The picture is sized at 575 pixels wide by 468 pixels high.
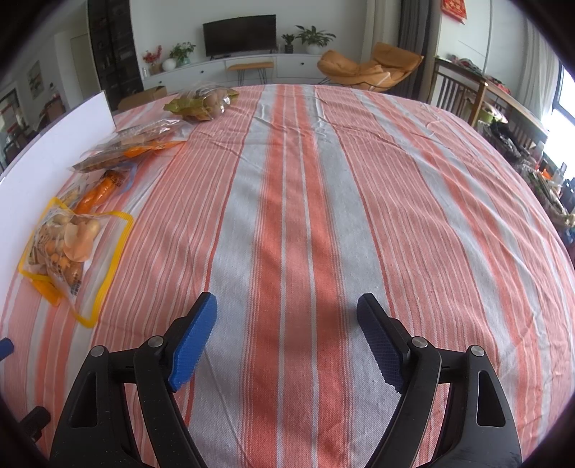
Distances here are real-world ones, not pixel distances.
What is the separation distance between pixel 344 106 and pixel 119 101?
3547 millimetres

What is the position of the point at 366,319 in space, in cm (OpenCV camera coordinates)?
(4.0, 4.0, 9.9)

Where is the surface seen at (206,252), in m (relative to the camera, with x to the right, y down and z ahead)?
(-0.052, 0.009, 0.142)

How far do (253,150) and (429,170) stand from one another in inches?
7.82

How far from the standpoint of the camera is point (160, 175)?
0.663 feet

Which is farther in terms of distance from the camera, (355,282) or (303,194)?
(303,194)

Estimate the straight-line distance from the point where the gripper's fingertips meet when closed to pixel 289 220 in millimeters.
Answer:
58

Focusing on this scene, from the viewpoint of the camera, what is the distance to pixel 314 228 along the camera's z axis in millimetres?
153

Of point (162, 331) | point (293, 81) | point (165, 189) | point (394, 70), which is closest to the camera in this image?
point (162, 331)

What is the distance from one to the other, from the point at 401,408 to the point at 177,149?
11.71 inches

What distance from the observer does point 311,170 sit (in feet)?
0.640

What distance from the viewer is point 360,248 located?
0.142 metres

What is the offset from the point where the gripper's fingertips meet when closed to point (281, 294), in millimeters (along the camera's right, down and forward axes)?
(-3, -5, -5)

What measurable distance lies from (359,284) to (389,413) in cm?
8.0

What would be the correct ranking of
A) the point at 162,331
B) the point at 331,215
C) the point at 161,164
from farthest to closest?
1. the point at 161,164
2. the point at 331,215
3. the point at 162,331

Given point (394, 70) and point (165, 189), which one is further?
point (394, 70)

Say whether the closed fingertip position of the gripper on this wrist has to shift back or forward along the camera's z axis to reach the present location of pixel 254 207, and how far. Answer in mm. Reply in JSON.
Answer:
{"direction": "forward", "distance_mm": 38}

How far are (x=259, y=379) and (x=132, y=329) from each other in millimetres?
85

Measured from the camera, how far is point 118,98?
2.032m

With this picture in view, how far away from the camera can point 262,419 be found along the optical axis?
81mm

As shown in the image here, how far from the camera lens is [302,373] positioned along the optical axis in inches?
3.79

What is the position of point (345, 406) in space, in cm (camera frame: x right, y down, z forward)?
(3.0, 8.3, 8.4)

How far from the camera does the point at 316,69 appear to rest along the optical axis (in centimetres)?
199.3

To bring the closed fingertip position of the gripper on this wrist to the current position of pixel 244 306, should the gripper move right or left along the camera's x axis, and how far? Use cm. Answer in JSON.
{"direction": "left", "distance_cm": 2.4}

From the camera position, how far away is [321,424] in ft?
0.258

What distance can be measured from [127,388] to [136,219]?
0.138 metres

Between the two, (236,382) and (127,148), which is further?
(127,148)
